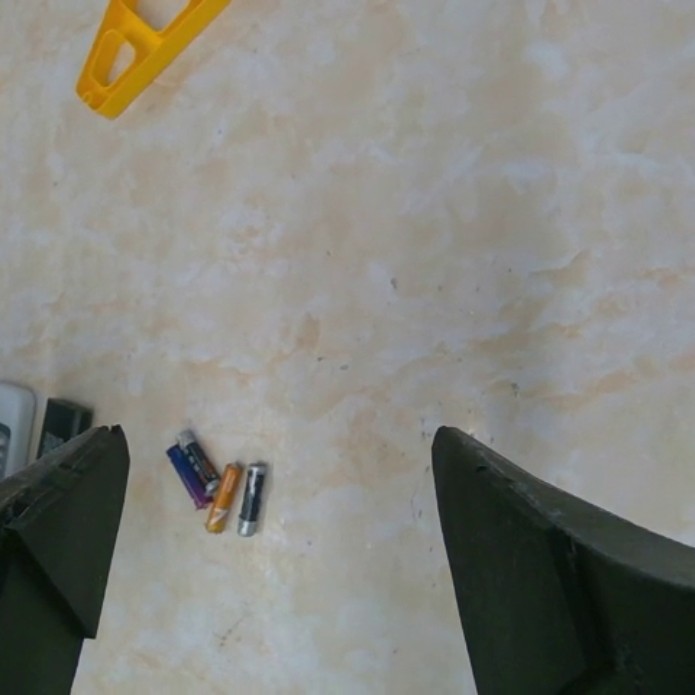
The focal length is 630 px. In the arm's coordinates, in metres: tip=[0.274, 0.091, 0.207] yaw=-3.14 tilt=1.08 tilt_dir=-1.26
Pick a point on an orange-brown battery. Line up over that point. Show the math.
Orange-brown battery: at (225, 495)
Spot straight below the gripper: (468, 435)
Error right in the image ≈ -0.144 m
Error up in the image ≈ -0.038 m
Image right, in the arm's axes = (cos(yaw), sin(yaw)) = (cos(-3.14), sin(-3.14)) = (-1.000, -0.002)
Image up, in the arm's axes = (-sin(yaw), cos(yaw)) = (0.002, -1.000)
Move = error right × image right + error up × image up = -0.144 × (-1.000, -0.002) + (-0.038) × (0.002, -1.000) = (0.144, 0.038) m
New position = tip + move = (0.274, 0.091) + (0.144, 0.038) = (0.418, 0.129) m
Distance to move = √(0.144² + 0.038²) = 0.149 m
Lined up to begin with (within 0.02 m)? 0.149 ≥ 0.02, so no
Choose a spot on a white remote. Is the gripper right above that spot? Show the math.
White remote: at (3, 423)
Spot straight below the gripper: (468, 435)
Error right in the image ≈ -0.338 m
Error up in the image ≈ 0.005 m
Image right, in the arm's axes = (cos(yaw), sin(yaw)) = (cos(-3.14), sin(-3.14)) = (-1.000, -0.002)
Image up, in the arm's axes = (-sin(yaw), cos(yaw)) = (0.002, -1.000)
Move = error right × image right + error up × image up = -0.338 × (-1.000, -0.002) + 0.005 × (0.002, -1.000) = (0.338, -0.004) m
New position = tip + move = (0.274, 0.091) + (0.338, -0.004) = (0.612, 0.087) m
Distance to move = √(0.338² + (-0.004)²) = 0.338 m
Lined up (within 0.02 m)? 0.338 ≥ 0.02, so no
